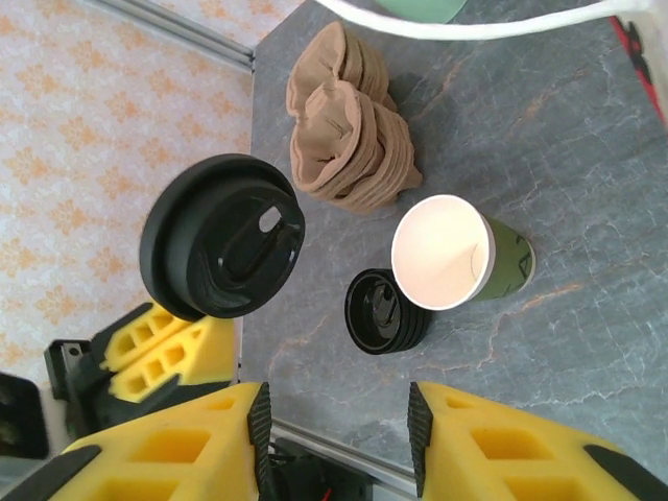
Would a depth camera at this viewpoint give the lid a lesser depth reading than the cup?

yes

Would the camera flash's light be stronger by the time it reached the lid than at the cup?

yes

If the robot was trying to centre the lid, did its aim overshoot to the left?

no

To keep a tool well away from the lid, on which side of the cup should it wait, right or left in the image?

right

Scanning the photo from its left edge to its right, does the centre come after or before the cup?

before

